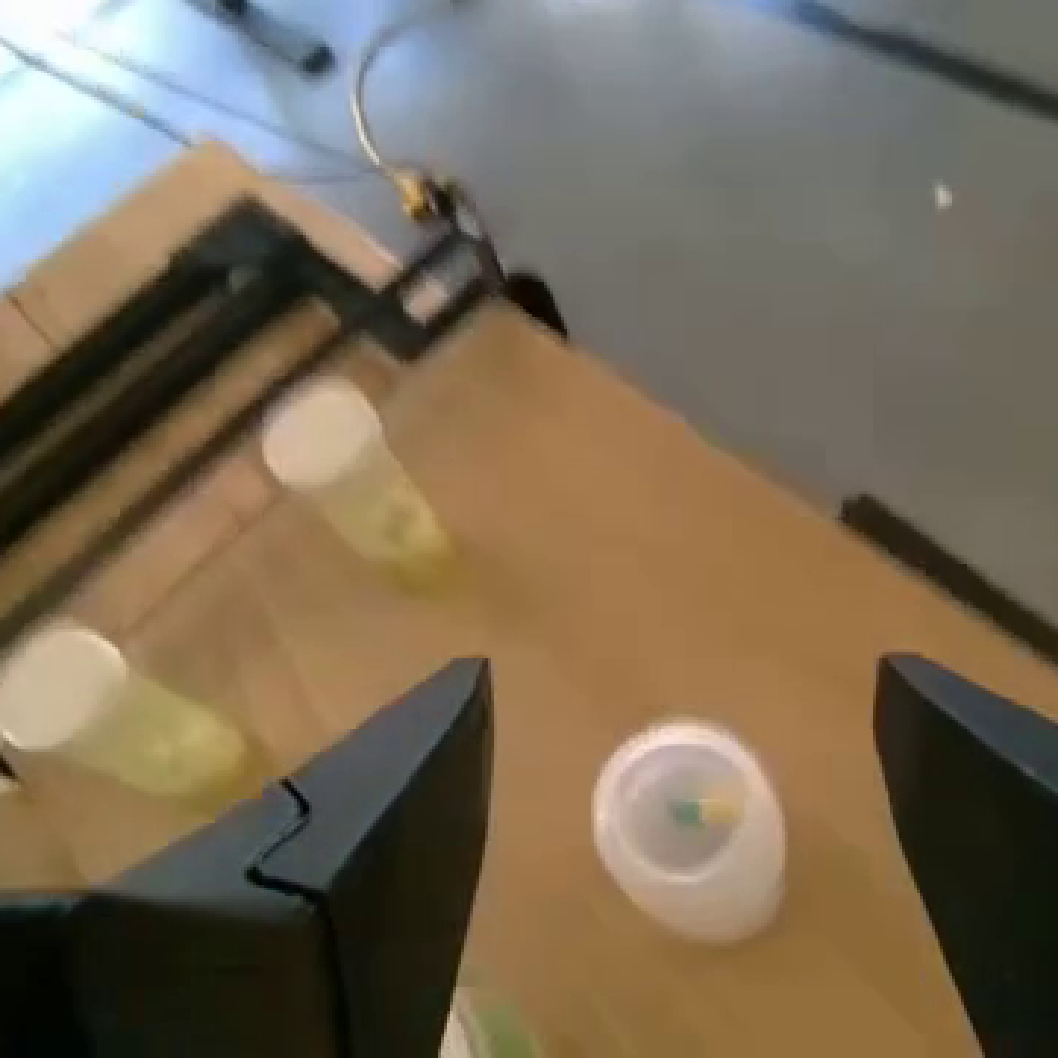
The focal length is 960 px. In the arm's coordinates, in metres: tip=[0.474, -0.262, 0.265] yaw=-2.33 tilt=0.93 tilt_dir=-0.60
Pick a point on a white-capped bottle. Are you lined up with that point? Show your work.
White-capped bottle: pixel (686, 824)
Where the gripper would land if lowered vertically: (772, 895)
Offset right in the picture ≈ -0.019 m
Offset up in the picture ≈ 0.017 m
Picture right, in the arm's axes = (cos(yaw), sin(yaw)) = (cos(-2.33), sin(-2.33)) = (-0.688, -0.725)
Picture up, in the arm's axes = (-sin(yaw), cos(yaw)) = (0.725, -0.688)
Move = offset right × picture right + offset up × picture up = -0.019 × (-0.688, -0.725) + 0.017 × (0.725, -0.688) = (0.025, 0.002) m
New position = tip + move = (0.474, -0.262) + (0.025, 0.002) = (0.499, -0.260) m
Length of the move = √(0.025² + 0.002²) = 0.025 m
Lined up (within 0.02 m)? 0.025 ≥ 0.02, so no
